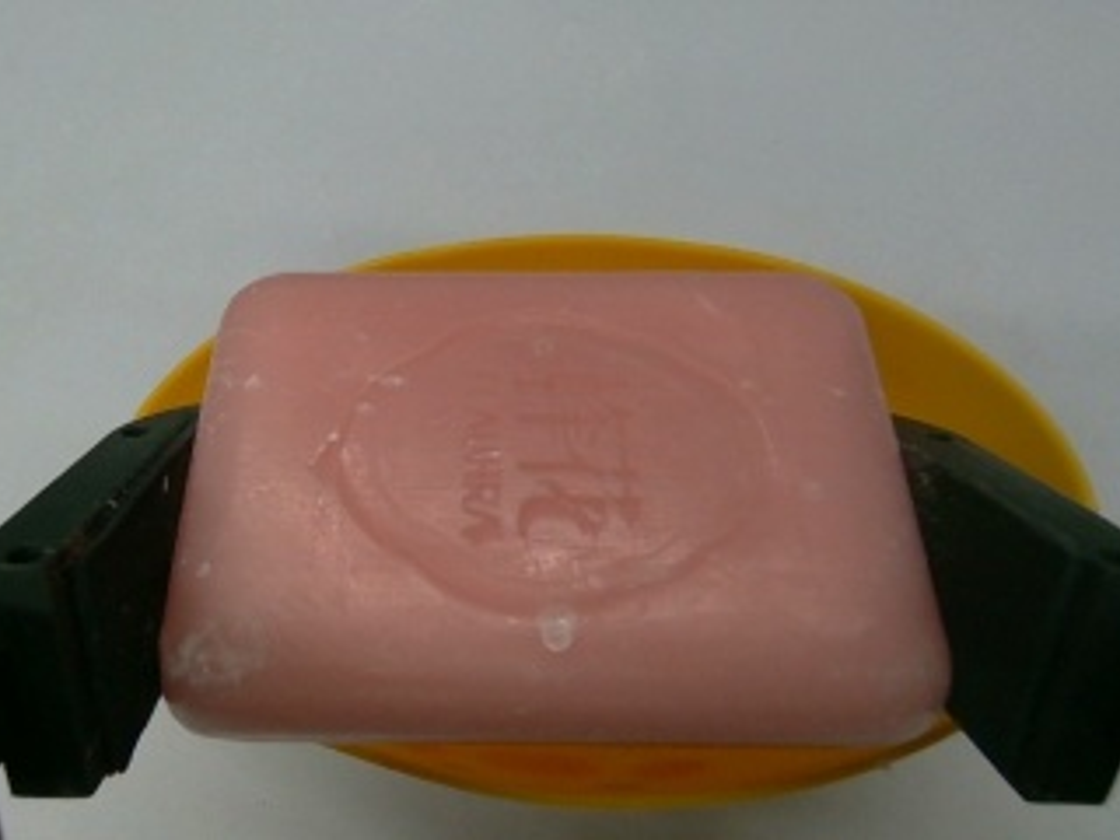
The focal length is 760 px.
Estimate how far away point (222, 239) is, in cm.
19.8
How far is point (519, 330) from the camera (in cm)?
8.2
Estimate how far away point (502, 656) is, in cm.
6.8
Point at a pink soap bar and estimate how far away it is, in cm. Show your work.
Position in the image: (551, 516)
Edge pixels: (187, 509), (911, 509)
Size in pixels = 911 - 187 = 724 px
True size ≈ 7.2 cm
Distance = focal length × true size / size in pixels = 760 × 7.2 / 724 = 7.6 cm
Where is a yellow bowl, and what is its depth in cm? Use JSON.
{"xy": [726, 775], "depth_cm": 9.2}
